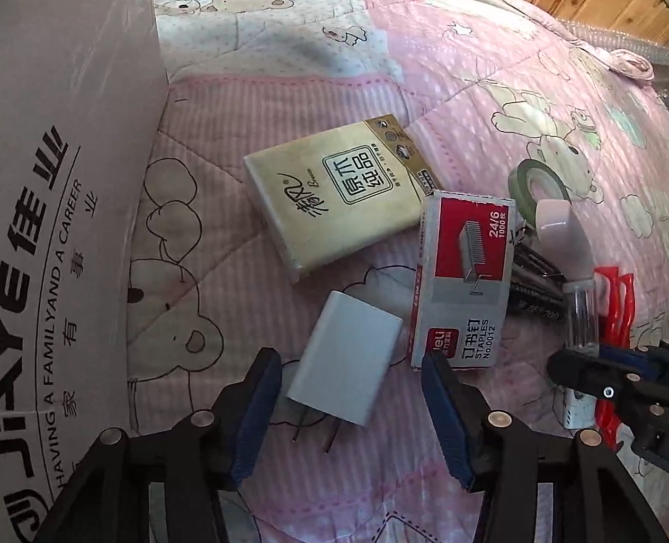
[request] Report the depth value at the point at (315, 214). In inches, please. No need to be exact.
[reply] 5in
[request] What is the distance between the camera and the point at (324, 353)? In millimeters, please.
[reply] 109mm
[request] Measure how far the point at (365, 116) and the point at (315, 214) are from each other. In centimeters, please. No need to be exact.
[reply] 9cm
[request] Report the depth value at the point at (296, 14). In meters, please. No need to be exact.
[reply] 0.20m
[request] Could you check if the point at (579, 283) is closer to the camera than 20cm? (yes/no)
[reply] yes
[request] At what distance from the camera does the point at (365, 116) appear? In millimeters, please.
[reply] 169mm
